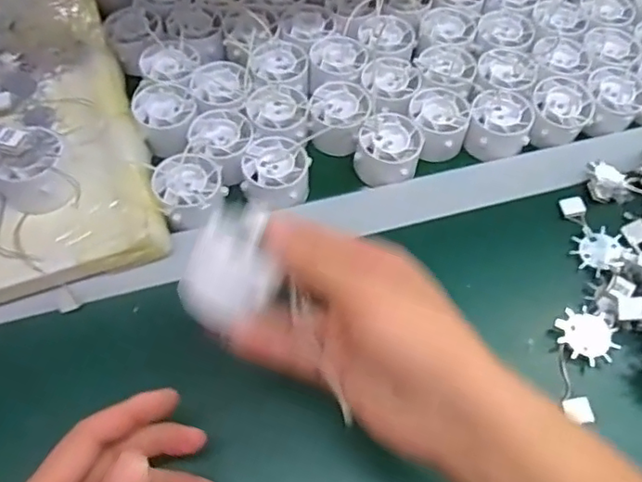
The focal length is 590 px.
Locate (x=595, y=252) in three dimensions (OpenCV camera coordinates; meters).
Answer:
(0.198, 0.008, 0.426)

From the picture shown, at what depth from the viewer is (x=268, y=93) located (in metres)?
0.480

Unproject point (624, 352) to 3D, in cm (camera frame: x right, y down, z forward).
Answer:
(20.3, 7.5, 39.3)

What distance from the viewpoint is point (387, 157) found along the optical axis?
45.0 centimetres

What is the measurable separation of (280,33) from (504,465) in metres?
0.395

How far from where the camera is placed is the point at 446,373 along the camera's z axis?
26.6cm

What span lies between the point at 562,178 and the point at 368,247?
229 mm

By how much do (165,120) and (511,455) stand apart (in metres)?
0.345

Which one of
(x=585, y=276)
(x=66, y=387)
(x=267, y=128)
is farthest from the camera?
(x=267, y=128)

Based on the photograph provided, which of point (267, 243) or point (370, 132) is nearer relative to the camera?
point (267, 243)

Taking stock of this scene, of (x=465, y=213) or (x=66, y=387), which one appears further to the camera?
(x=465, y=213)

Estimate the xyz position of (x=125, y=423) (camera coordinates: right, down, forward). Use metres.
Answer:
(-0.100, 0.094, 0.303)

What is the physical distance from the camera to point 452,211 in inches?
17.58

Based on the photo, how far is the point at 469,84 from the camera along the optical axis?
488 millimetres

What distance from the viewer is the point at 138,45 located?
502mm

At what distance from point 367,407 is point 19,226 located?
0.894 ft

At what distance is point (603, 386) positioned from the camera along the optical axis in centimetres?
38.7

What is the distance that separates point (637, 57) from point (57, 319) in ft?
1.669

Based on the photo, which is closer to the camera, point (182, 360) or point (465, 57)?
point (182, 360)

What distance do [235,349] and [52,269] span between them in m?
0.167

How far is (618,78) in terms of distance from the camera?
1.615 feet

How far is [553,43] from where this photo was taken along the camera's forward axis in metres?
0.516

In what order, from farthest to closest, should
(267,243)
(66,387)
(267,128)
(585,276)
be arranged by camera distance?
(267,128) → (585,276) → (66,387) → (267,243)
